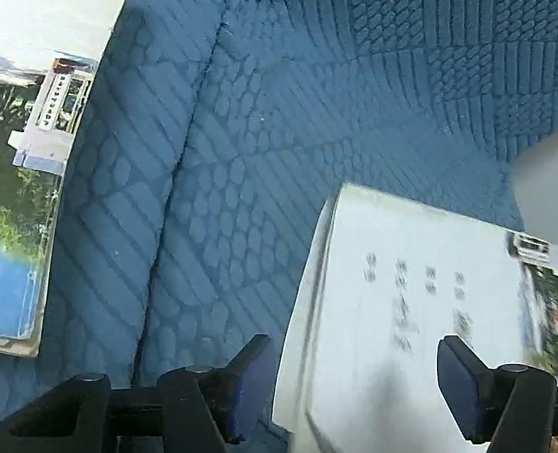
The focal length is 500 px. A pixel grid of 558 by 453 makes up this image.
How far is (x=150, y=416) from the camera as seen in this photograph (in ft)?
0.300

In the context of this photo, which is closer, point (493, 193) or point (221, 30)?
point (221, 30)

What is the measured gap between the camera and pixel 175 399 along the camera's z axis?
9.0cm

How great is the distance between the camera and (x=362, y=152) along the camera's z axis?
1.129ft

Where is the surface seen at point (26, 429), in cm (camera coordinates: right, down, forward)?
(-4.7, 3.6, 7.6)

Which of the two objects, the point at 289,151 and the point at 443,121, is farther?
the point at 443,121

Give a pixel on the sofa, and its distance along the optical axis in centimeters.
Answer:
(430, 6), 35.8 centimeters

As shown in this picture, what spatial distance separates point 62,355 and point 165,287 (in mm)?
59

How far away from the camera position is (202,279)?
0.750ft

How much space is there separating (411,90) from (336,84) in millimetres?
95

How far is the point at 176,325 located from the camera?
0.691 ft

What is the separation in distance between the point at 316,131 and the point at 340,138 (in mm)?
20

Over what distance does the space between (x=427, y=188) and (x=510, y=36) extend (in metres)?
0.157

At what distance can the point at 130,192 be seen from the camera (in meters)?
0.217

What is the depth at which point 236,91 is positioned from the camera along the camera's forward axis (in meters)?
0.290

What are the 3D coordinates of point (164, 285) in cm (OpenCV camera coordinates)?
(-5.1, 2.6, 21.6)

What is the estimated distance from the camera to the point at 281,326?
0.800ft

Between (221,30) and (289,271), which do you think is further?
(221,30)
